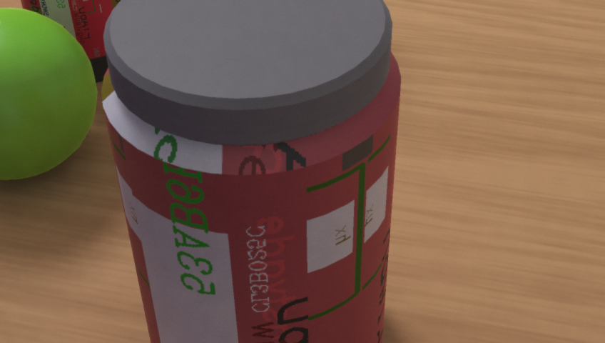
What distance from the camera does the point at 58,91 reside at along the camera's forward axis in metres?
0.369

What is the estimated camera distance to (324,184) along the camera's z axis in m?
0.233

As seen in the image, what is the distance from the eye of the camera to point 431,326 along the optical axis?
33.8 centimetres

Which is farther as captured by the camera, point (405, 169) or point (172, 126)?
point (405, 169)

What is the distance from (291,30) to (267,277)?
2.73 inches

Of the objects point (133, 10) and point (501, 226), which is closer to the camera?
point (133, 10)

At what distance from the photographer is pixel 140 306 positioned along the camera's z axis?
1.138 ft

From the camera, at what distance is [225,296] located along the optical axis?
25.5 cm

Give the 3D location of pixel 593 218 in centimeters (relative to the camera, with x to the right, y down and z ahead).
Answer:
(12.5, 2.0, 38.1)

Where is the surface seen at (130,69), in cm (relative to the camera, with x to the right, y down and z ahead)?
(-4.4, -2.6, 22.5)

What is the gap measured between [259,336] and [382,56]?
94 mm

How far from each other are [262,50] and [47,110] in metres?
0.166

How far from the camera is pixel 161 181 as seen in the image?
0.767 feet

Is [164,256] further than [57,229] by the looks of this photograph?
No

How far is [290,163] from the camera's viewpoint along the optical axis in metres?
0.225

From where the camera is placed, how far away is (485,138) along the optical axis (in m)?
0.422

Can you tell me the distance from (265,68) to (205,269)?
2.45 inches
